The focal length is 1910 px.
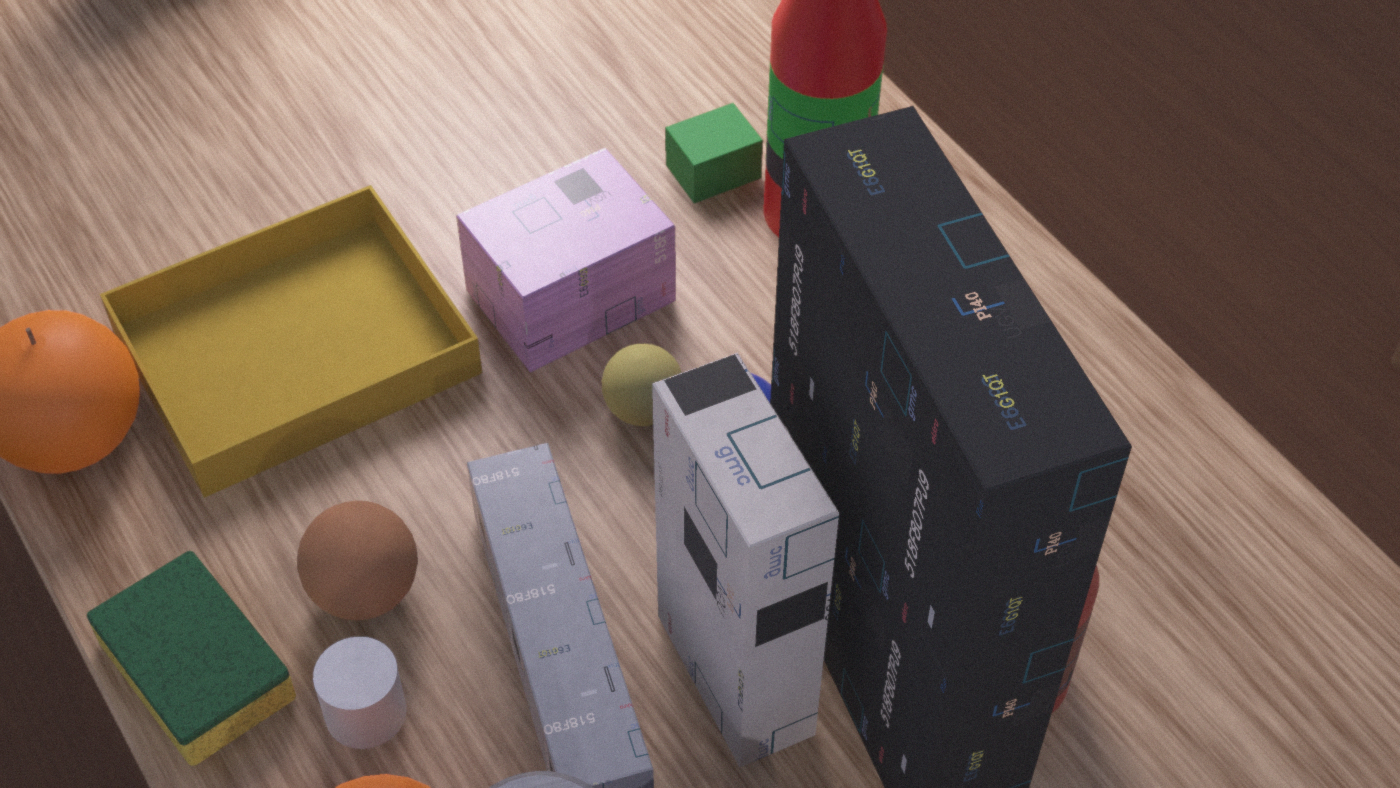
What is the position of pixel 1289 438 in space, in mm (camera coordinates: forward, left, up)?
(2176, -671, -51)

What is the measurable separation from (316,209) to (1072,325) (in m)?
0.422

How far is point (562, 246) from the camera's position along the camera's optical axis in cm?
100.0

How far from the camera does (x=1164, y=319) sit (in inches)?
90.03

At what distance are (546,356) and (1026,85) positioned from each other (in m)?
1.651

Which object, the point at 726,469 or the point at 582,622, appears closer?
the point at 726,469

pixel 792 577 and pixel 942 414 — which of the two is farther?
pixel 792 577

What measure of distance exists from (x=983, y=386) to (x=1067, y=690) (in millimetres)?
282

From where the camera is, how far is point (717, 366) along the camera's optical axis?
2.603 ft

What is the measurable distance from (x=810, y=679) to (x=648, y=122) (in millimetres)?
425

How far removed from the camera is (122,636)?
89.2 cm

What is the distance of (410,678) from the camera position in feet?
2.980

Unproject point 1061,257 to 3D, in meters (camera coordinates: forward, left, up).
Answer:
(1.079, -0.204, 0.077)

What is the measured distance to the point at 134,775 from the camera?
190.7cm

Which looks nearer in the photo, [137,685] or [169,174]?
[137,685]

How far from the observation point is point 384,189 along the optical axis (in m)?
1.110

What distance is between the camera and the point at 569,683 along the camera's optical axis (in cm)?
85.3
